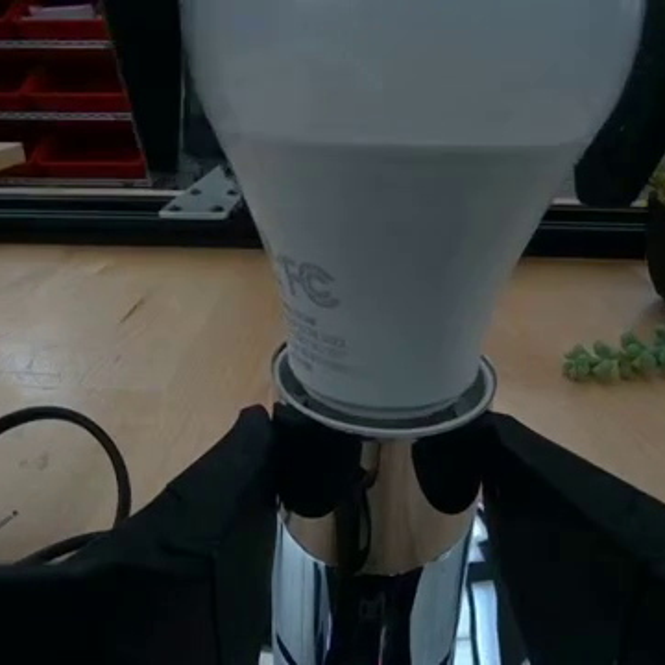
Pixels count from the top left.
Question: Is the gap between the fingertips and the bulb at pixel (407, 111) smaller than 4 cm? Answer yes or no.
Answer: No.

